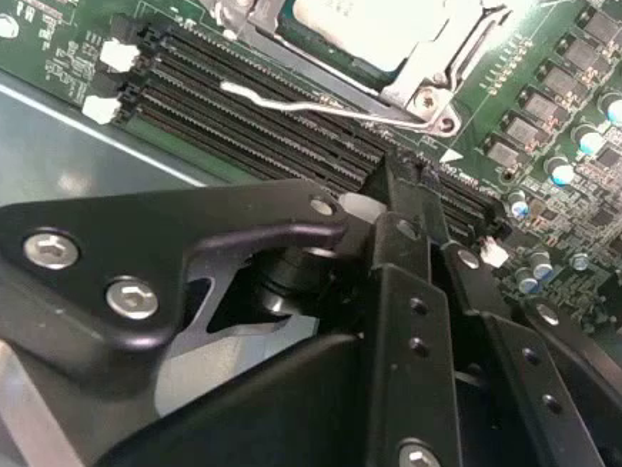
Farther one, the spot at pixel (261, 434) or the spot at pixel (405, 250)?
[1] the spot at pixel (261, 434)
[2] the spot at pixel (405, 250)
[2]
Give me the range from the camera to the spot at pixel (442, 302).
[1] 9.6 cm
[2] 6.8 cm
[1]
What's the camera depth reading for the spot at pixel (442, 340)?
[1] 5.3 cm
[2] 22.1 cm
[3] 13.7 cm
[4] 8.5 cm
[4]
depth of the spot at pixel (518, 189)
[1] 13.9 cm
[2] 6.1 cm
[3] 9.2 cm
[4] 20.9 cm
[4]
